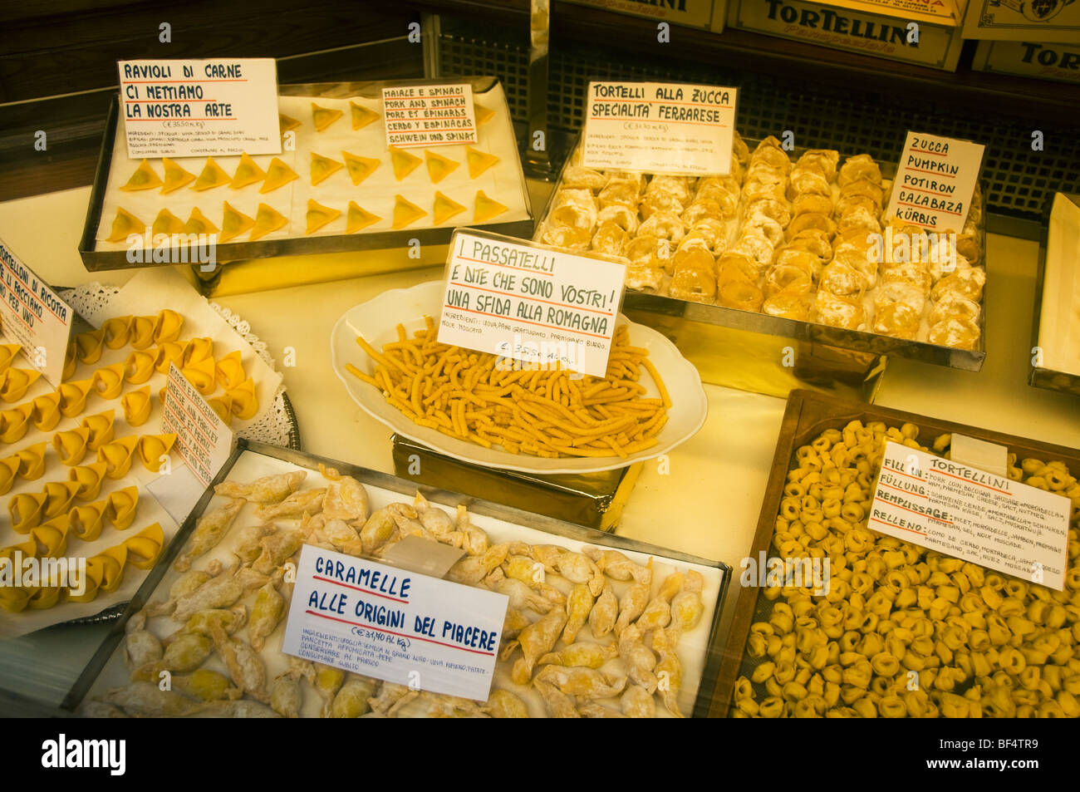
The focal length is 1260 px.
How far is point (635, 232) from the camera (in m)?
1.106
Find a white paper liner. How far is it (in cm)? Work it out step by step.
Location: (497, 533)
Endpoints: (160, 586), (709, 620)
Size in the image = √((709 - 160)² + (620 - 586)²) = 550 px
Actual size ≈ 36.4 cm
Distance = focal length × actual size / size in the image = 1260 × 36.4 / 550 = 83.4 cm
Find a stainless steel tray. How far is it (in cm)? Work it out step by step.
Location: (406, 493)
Endpoints: (163, 553), (730, 568)
Size in the image = √((730 - 163)² + (568 - 553)²) = 567 px
Actual size ≈ 39.6 cm
Distance = focal length × actual size / size in the image = 1260 × 39.6 / 567 = 88.0 cm
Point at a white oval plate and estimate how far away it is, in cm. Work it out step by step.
Location: (428, 303)
Endpoints: (331, 352), (703, 420)
Size in the image = √((703 - 331)² + (420 - 352)²) = 378 px
Actual size ≈ 30.2 cm
Distance = focal length × actual size / size in the image = 1260 × 30.2 / 378 = 100.7 cm
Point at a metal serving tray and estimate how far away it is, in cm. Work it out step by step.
Location: (302, 242)
Endpoints: (85, 223), (522, 180)
Size in the image = √((522 - 85)² + (223 - 180)²) = 439 px
Actual size ≈ 38.9 cm
Distance = focal length × actual size / size in the image = 1260 × 38.9 / 439 = 111.6 cm
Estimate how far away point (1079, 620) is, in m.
0.866
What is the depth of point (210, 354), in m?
1.045
